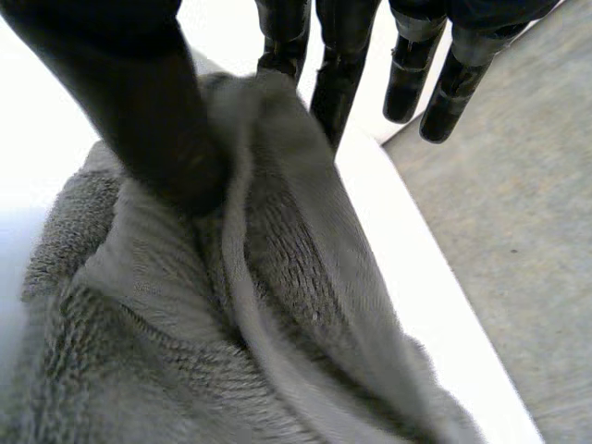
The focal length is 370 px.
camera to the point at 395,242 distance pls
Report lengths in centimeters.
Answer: About 48.2 cm from the camera.
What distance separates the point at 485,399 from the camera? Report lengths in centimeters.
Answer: It's about 40.1 cm away.
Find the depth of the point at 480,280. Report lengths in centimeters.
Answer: About 59.1 cm from the camera.
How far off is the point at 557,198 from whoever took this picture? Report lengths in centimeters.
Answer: 55.6 cm from the camera.
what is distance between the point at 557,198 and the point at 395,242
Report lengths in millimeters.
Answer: The distance is about 289 mm.
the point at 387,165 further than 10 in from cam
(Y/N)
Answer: Y
